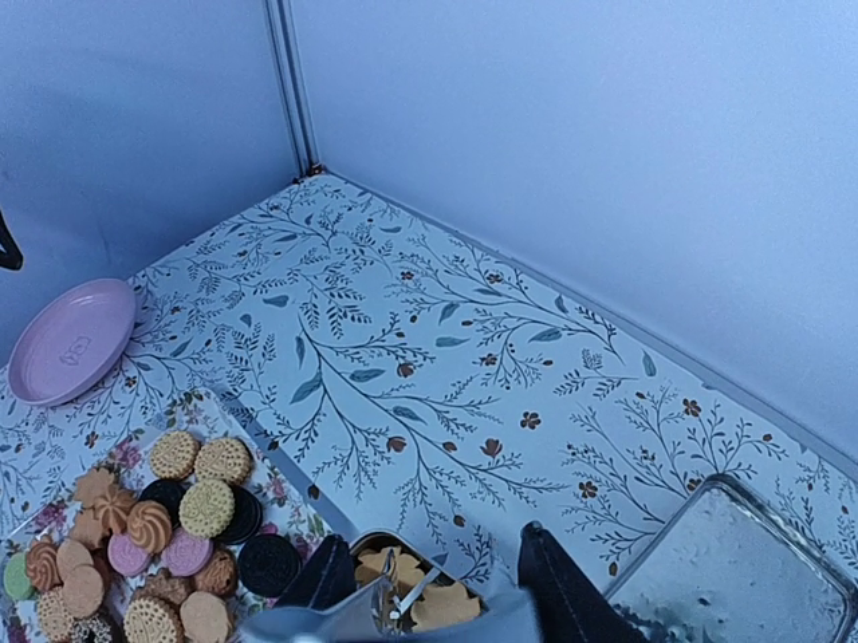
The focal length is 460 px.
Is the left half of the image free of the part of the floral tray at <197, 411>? no
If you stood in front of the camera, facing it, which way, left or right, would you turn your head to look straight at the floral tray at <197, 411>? right
